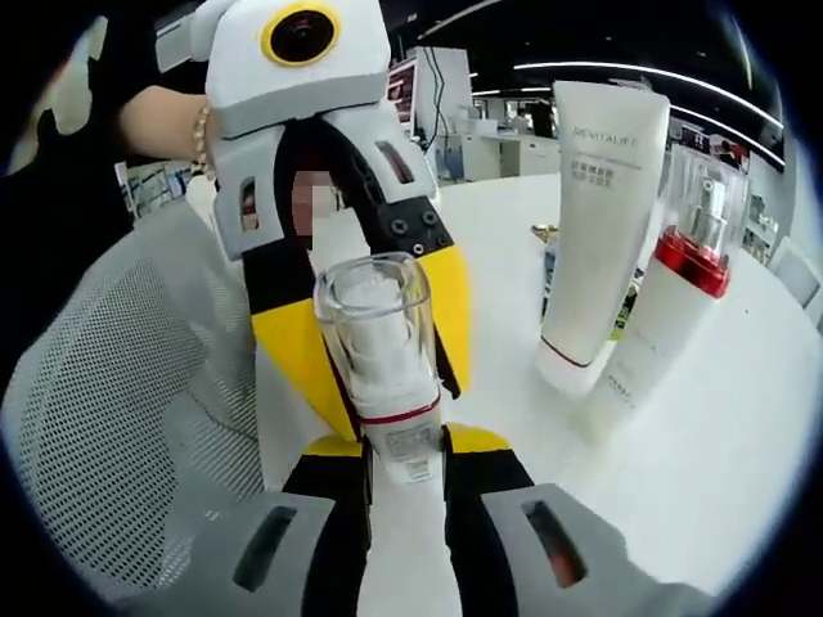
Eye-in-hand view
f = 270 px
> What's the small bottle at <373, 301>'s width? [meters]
Roughly 0.028 meters.
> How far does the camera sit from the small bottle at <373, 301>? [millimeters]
Roughly 68 millimeters.
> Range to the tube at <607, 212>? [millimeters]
Roughly 94 millimeters.
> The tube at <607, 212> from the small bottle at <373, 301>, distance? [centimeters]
Roughly 11.2 centimeters.
